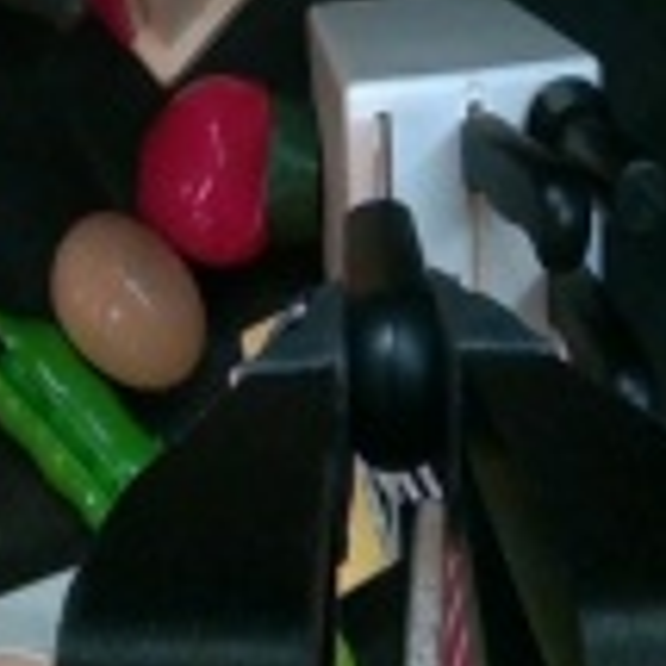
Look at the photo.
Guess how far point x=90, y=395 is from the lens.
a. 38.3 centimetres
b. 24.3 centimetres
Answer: a
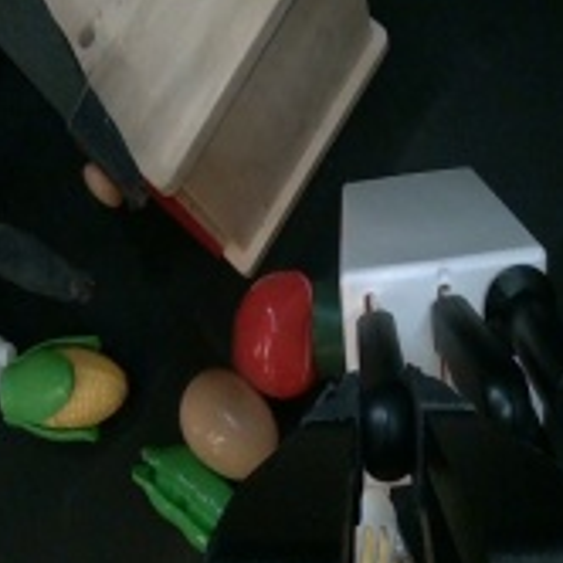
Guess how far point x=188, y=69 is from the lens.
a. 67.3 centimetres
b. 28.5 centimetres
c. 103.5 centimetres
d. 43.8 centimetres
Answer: b
